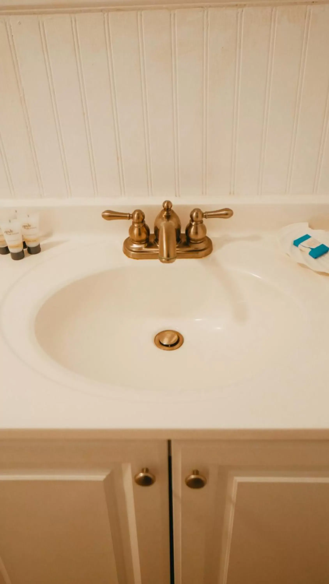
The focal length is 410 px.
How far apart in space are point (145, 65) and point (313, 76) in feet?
0.99

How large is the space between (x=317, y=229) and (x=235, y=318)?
26 centimetres

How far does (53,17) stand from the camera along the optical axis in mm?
694

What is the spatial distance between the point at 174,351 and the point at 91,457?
27cm

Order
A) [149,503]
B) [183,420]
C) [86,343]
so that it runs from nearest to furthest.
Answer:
[183,420] < [149,503] < [86,343]

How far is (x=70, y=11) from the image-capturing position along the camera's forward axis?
688 mm

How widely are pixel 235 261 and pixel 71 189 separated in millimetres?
382

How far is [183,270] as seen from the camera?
33.0 inches

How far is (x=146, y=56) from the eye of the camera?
722mm

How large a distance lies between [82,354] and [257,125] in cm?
55

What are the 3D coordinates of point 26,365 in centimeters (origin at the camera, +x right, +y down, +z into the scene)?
(-21, 11, 61)

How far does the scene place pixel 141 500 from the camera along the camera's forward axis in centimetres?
65

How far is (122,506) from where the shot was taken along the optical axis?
26.5 inches

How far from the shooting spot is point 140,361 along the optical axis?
2.49 ft

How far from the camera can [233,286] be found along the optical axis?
32.6 inches

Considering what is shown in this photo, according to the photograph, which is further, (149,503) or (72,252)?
(72,252)

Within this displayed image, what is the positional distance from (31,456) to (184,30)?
0.73 m

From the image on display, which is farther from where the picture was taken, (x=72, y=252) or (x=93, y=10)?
(x=72, y=252)

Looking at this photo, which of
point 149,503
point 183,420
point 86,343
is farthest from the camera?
point 86,343

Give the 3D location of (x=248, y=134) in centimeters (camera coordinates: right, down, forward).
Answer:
(16, -31, 79)

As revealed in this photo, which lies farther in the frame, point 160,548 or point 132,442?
point 160,548

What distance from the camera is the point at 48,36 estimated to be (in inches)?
27.9

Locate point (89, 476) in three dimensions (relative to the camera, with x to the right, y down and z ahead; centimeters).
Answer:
(-12, 28, 62)
